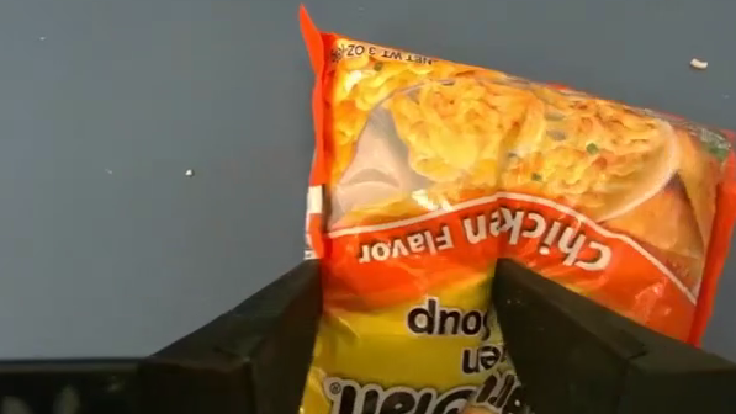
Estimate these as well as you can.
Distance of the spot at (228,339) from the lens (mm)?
The spot at (228,339) sits about 64mm away.
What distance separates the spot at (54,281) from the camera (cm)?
About 13.4cm.
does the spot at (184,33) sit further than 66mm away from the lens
yep
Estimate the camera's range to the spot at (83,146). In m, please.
Looks like 0.135m.
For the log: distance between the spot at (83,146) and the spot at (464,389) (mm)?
Roughly 142mm in a straight line.
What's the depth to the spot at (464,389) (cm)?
I'd say 9.8cm.
